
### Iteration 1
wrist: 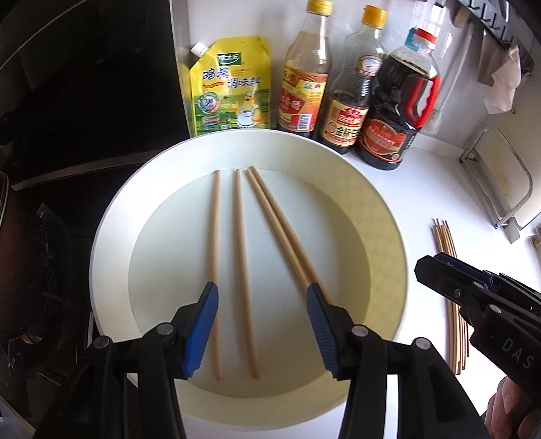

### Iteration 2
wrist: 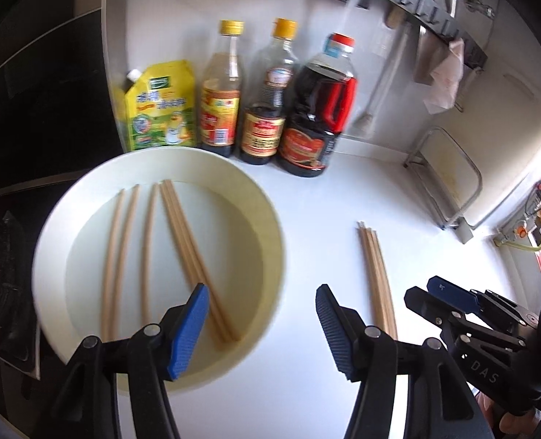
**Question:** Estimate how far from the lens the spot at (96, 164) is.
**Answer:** About 307 mm

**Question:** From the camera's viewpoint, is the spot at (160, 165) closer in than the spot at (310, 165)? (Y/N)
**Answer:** Y

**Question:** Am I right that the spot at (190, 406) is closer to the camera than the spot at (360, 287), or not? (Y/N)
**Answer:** Y

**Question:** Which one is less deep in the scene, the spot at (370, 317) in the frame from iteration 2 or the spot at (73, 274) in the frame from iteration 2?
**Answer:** The spot at (73, 274) in the frame from iteration 2

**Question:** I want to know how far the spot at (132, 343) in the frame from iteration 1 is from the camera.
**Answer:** About 66 mm

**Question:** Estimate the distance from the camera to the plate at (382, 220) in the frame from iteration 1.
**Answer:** About 210 mm

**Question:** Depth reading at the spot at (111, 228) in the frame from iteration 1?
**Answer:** About 175 mm

